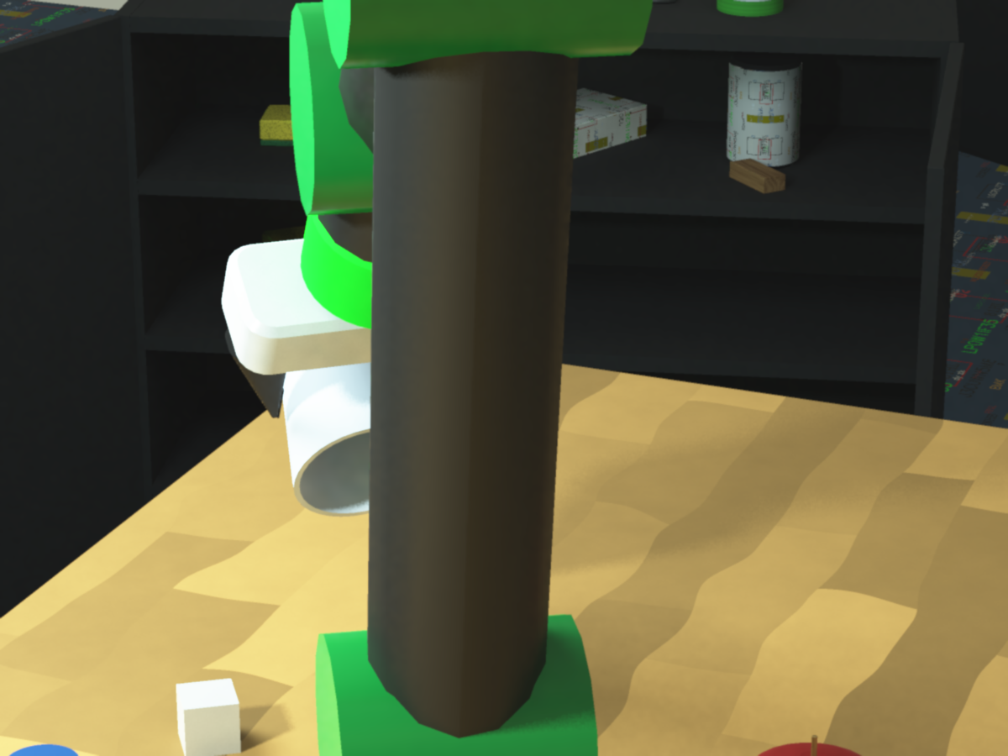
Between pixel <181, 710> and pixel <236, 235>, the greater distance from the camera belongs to pixel <236, 235>.
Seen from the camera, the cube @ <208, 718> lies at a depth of 142 cm.
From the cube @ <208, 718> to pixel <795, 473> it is 46 cm.
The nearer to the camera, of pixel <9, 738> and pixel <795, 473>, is pixel <9, 738>.
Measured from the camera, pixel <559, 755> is 116 cm away.
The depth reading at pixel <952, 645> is 154 cm.
